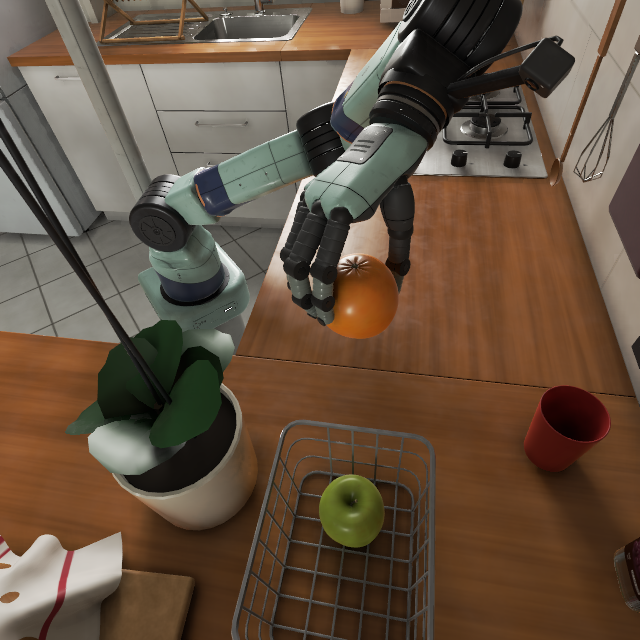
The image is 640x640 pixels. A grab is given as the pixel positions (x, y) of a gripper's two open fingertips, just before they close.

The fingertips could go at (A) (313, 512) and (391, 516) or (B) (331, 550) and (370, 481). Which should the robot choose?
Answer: A

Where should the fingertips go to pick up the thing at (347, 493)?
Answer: [[312, 513], [391, 510]]

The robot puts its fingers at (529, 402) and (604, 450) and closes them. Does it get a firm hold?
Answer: Yes

